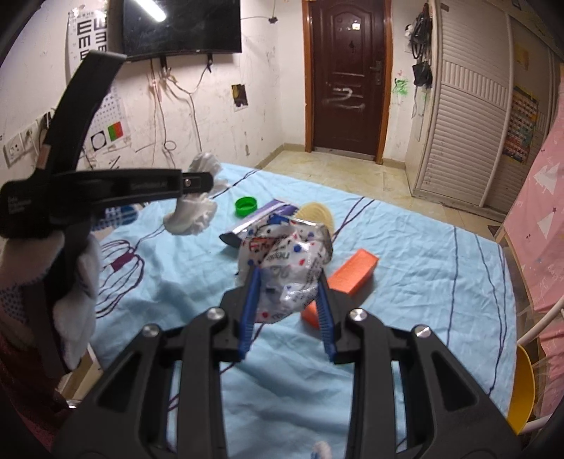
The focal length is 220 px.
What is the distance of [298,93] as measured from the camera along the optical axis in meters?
2.081

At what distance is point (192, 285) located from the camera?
210mm

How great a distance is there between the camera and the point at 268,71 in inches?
69.64

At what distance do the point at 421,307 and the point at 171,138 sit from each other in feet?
4.174

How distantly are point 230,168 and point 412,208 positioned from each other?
5.354ft

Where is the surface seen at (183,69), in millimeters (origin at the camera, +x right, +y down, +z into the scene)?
(-583, -872, 906)

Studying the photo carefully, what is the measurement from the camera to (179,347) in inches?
2.47

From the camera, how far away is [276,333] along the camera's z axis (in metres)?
0.171

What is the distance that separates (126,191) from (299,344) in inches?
6.61

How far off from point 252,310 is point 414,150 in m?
2.160

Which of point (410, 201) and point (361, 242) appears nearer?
point (361, 242)

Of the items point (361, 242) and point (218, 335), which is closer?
point (218, 335)

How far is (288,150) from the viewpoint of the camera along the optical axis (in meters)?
2.525

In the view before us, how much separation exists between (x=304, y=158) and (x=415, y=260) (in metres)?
2.259

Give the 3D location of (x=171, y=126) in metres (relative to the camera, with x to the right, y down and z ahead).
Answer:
(-0.632, -0.529, 0.997)

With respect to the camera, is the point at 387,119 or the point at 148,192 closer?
the point at 148,192

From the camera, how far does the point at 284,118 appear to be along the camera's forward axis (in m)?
2.317

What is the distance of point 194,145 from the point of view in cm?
120.8

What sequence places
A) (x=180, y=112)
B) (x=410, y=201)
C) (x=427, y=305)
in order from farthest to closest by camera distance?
(x=410, y=201), (x=180, y=112), (x=427, y=305)

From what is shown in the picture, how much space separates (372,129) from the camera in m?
2.068

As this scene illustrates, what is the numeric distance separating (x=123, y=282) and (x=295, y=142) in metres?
2.516

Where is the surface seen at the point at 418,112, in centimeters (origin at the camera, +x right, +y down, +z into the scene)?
(119.4, -99.1, 149.2)

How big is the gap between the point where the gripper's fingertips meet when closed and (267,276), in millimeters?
27

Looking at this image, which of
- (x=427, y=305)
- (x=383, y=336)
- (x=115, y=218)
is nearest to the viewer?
(x=383, y=336)

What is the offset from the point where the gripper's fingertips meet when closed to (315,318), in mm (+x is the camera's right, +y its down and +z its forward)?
(24, 44, 42)

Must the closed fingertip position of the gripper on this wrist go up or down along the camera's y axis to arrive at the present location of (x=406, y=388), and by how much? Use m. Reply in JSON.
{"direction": "down", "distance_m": 0.022}

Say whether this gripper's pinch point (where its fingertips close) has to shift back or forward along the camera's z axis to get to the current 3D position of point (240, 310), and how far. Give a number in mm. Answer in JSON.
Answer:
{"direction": "back", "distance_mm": 49}
